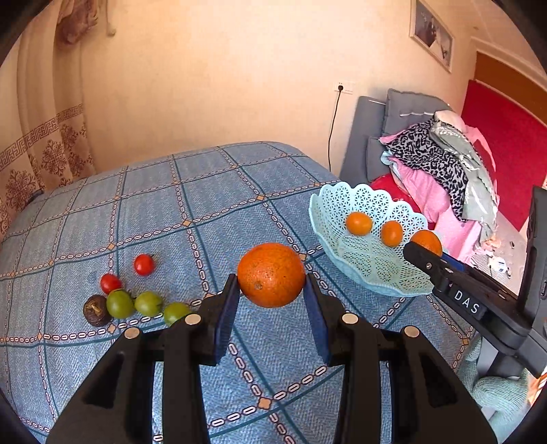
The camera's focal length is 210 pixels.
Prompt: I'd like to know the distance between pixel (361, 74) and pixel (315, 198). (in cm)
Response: about 143.3 cm

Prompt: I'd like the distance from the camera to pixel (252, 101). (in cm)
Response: about 100.8 cm

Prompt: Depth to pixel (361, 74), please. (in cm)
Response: about 109.7 cm

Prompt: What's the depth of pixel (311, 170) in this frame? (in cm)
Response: about 44.2 cm

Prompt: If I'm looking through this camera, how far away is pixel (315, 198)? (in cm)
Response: about 27.6 cm

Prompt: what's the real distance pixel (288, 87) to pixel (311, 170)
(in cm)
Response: about 89.0 cm

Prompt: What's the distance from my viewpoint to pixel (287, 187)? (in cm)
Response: about 38.3 cm

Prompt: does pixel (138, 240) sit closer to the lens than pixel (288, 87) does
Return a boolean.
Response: true

